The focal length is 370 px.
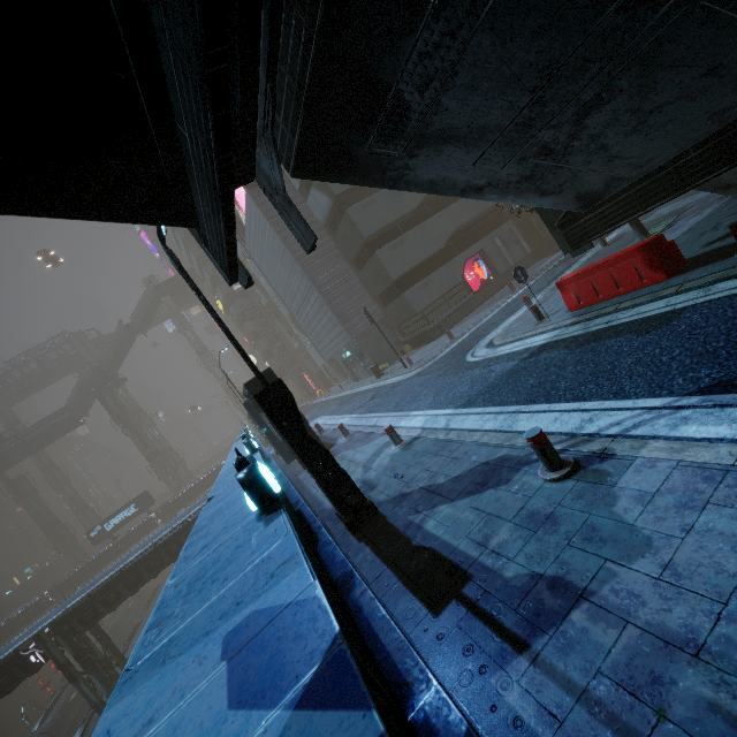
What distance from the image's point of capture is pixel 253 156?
5660 millimetres

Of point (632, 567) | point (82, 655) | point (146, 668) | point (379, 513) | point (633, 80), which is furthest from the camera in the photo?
point (82, 655)

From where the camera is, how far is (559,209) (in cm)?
720

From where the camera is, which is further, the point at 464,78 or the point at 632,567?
the point at 464,78

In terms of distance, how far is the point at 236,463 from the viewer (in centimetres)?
338

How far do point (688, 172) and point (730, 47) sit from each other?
2.20 m

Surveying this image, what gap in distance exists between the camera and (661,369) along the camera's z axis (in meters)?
5.18

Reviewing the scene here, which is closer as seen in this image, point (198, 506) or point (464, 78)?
point (464, 78)

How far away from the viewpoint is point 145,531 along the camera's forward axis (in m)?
48.1

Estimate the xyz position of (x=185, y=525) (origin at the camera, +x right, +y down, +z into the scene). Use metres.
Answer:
(-11.49, 9.89, 23.19)

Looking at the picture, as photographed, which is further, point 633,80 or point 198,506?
point 198,506

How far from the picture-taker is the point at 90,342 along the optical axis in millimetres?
66438

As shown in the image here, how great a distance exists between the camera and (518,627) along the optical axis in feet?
10.3

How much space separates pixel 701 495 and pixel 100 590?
93.4ft

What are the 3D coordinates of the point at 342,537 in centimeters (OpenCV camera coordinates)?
(-48, 310, 678)

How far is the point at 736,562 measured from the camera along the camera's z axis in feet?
8.43

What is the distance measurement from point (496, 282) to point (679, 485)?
2308 centimetres

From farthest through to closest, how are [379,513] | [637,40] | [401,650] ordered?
[379,513]
[637,40]
[401,650]

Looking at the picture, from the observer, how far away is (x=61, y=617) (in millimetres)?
20812

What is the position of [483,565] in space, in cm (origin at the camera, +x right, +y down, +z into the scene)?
(125, 215, 401)

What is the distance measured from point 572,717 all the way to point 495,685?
607 mm

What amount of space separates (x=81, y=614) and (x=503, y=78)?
3092 centimetres

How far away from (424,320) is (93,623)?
26.8 meters
